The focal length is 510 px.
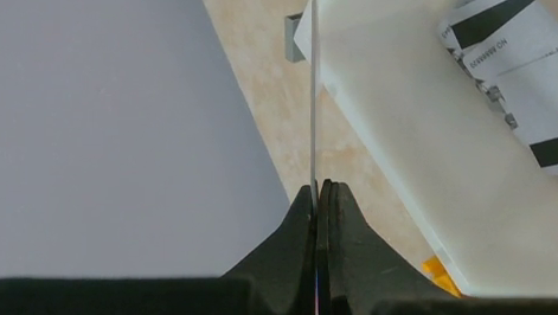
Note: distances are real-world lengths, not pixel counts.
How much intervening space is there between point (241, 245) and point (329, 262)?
464 mm

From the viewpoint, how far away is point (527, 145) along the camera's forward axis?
0.774 ft

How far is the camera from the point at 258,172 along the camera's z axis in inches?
22.46

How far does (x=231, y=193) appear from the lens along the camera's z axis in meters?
0.56

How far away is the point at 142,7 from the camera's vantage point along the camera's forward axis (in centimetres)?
56.6

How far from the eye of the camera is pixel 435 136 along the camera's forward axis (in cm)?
23.0

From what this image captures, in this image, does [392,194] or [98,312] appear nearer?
[98,312]

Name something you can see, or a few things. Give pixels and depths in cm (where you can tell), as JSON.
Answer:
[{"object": "thin flat card", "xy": [312, 75]}, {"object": "white plastic tray", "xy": [415, 134], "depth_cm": 22.8}]

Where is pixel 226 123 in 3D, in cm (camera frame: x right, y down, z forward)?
(-5.6, -3.8, 57.1)

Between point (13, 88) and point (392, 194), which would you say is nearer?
point (392, 194)

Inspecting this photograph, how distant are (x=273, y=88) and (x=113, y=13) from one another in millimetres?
212

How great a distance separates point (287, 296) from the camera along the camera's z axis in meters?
0.08

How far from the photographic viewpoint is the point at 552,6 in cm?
12.8

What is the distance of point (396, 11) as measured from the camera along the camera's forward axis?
241mm

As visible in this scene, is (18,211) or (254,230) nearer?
(18,211)

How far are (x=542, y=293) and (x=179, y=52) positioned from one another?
0.46 meters

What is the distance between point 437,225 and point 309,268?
133 mm

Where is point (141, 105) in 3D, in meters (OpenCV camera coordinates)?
(-0.141, -0.054, 0.545)
